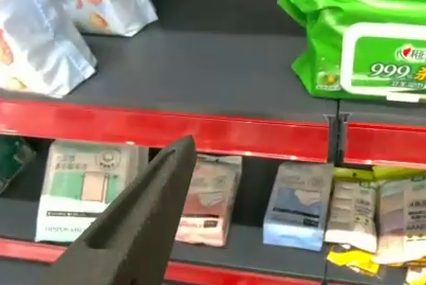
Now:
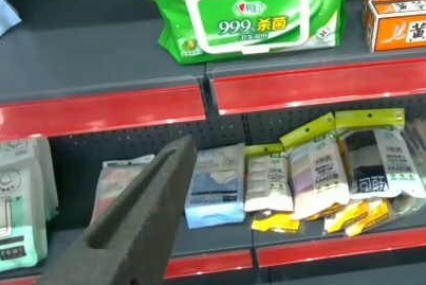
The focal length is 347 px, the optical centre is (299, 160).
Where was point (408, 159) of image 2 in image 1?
out of view
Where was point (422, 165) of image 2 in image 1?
out of view
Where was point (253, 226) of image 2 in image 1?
[328, 257]
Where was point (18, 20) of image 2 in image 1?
[155, 18]
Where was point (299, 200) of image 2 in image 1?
[385, 243]
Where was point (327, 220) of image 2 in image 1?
[410, 272]
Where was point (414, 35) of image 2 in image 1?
out of view
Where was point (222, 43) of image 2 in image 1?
[367, 85]
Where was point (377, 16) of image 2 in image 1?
out of view
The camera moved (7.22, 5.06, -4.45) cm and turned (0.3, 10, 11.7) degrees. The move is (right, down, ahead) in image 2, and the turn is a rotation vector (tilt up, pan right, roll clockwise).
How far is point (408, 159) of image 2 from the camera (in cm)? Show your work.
In image 1: out of view, so can't triangulate
Depth by eye ≈ 69.3 cm
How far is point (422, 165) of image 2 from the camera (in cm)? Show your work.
In image 1: out of view, so can't triangulate
Depth by eye ≈ 71.8 cm
